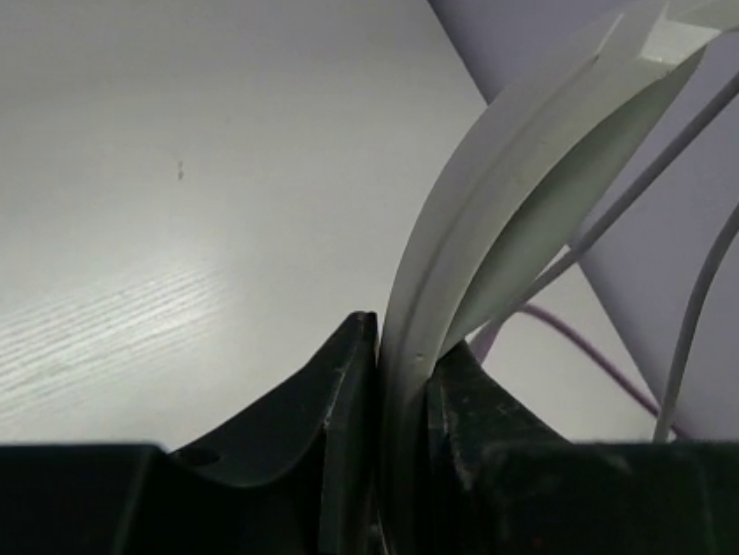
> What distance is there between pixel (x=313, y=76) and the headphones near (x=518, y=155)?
680 mm
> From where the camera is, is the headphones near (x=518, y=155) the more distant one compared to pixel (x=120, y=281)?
no
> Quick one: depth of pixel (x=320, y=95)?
744 mm
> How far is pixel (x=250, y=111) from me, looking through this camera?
683 mm
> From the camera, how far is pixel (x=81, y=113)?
588 mm
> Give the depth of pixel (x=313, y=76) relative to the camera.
749 mm
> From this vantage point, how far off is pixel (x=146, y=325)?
550 mm
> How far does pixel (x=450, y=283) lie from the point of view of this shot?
108 mm
